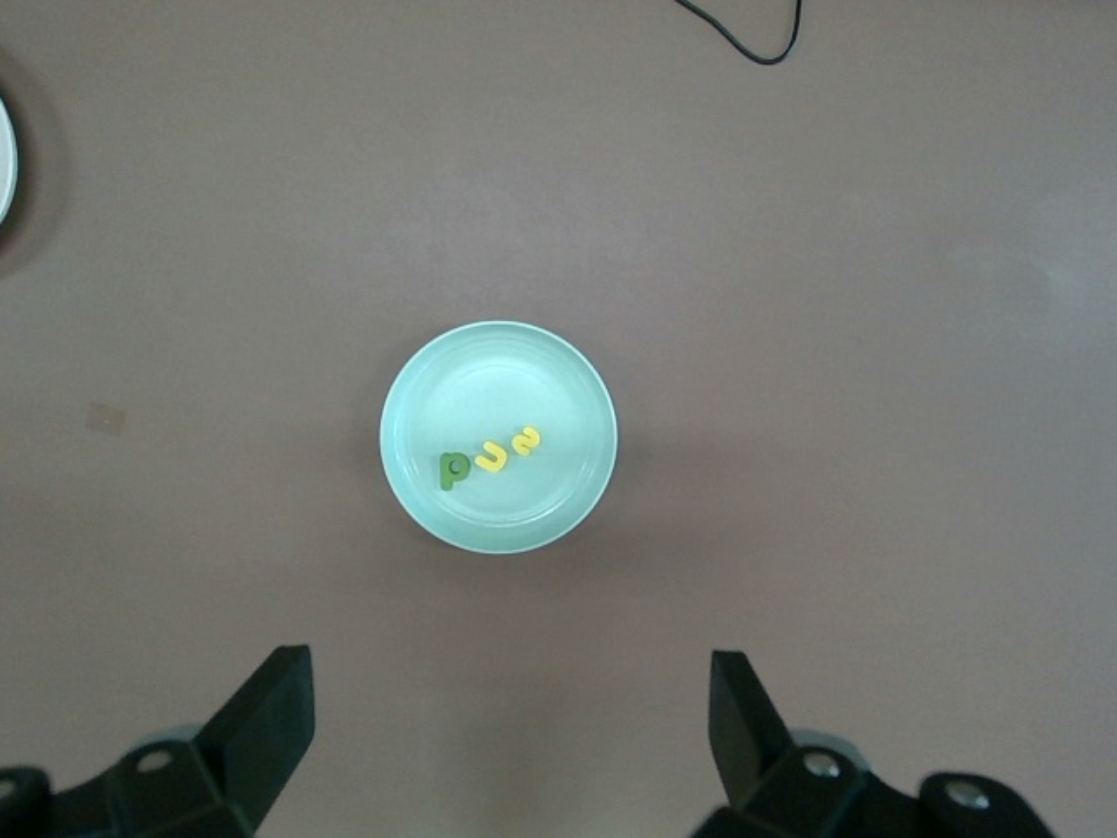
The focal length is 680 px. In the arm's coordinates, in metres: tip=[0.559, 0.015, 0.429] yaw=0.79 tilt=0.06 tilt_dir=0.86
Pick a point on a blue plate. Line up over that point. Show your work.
Blue plate: at (498, 423)
Where the gripper would land: (517, 435)
Offset right in the picture ≈ -0.016 m
Offset up in the picture ≈ 0.011 m
Picture right, in the arm's axes = (cos(yaw), sin(yaw)) = (cos(0.79), sin(0.79)) = (0.704, 0.710)
Picture up, in the arm's axes = (-sin(yaw), cos(yaw)) = (-0.710, 0.704)
Move = offset right × picture right + offset up × picture up = -0.016 × (0.704, 0.710) + 0.011 × (-0.710, 0.704) = (-0.019, -0.004) m
New position = tip + move = (0.559, 0.015) + (-0.019, -0.004) = (0.540, 0.011) m
Length of the move = √((-0.019)² + (-0.004)²) = 0.019 m
Lined up to begin with (within 0.02 m)? 0.019 < 0.02, so yes
